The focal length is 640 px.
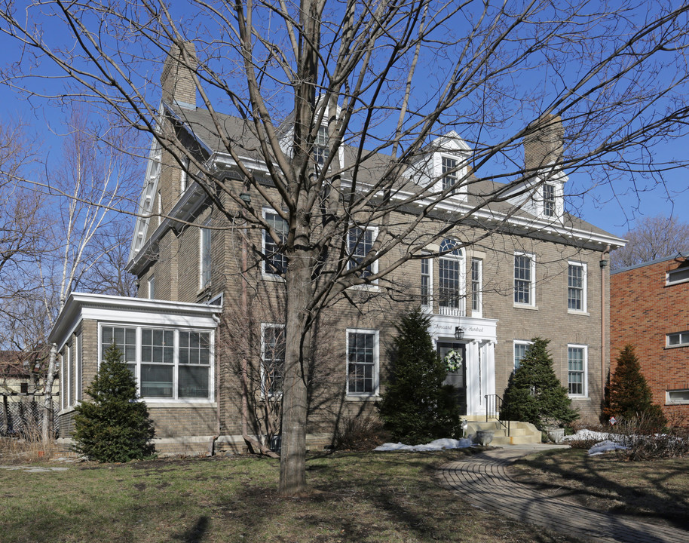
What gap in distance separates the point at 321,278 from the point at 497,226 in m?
9.50

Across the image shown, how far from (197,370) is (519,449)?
27.1ft

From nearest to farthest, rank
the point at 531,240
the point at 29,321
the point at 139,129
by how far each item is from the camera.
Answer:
the point at 139,129 < the point at 531,240 < the point at 29,321

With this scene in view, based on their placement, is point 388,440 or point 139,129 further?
point 388,440

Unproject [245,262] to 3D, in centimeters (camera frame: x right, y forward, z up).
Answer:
(-248, 1608, 24)

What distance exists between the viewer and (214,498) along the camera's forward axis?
8.63m

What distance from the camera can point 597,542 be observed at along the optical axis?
690 cm

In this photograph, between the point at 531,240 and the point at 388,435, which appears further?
the point at 531,240

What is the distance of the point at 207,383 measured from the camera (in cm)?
1630

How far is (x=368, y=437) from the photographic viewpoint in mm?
16594

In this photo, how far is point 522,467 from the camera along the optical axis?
11680 mm

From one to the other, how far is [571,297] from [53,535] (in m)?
19.7

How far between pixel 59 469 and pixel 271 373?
5.07 m

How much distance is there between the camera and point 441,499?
8.91 m

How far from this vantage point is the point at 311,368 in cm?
1662

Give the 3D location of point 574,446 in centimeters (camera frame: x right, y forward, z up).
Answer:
(517, 1445, -393)

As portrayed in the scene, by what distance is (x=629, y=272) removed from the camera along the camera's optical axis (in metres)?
25.5

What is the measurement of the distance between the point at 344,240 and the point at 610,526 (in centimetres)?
501

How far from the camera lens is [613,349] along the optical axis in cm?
2547

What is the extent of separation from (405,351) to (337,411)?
2.45 metres

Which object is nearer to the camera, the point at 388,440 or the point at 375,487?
the point at 375,487

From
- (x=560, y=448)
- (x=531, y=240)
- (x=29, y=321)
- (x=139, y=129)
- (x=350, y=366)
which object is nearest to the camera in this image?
(x=139, y=129)

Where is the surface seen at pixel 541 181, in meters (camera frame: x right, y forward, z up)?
(2.29, 7.47, 1.05)
